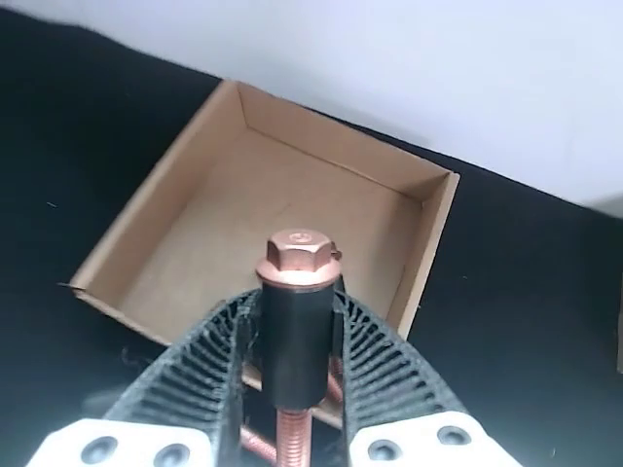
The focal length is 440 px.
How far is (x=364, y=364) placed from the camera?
0.322 feet

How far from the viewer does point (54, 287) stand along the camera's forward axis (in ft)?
0.813

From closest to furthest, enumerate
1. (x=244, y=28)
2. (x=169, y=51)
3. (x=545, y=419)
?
(x=545, y=419), (x=244, y=28), (x=169, y=51)

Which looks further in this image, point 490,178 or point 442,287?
point 490,178

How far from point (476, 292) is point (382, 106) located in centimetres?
13.6

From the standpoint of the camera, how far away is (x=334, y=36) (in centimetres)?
26.2

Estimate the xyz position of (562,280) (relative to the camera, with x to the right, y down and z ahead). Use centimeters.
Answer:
(15.2, 3.0, 28.0)

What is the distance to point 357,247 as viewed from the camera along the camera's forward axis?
0.270 m

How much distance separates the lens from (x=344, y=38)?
262mm

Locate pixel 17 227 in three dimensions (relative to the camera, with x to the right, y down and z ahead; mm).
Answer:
(-181, -4, 261)

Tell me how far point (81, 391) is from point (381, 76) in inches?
9.68

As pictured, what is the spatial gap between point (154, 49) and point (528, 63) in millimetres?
254

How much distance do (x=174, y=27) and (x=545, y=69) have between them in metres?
0.235

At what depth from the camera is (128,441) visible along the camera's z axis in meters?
0.073

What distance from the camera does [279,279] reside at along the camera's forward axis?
4.38 inches

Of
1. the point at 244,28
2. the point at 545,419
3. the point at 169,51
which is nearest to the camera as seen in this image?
the point at 545,419

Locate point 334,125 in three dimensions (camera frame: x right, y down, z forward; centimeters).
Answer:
(0.7, -6.6, 26.9)

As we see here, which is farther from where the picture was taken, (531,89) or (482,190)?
(482,190)

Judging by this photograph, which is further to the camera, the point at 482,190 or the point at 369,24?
the point at 482,190

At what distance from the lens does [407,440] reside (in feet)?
0.247

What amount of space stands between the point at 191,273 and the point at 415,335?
0.135 meters

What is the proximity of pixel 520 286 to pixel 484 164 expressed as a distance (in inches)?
3.51

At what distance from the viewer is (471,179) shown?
30.7 cm
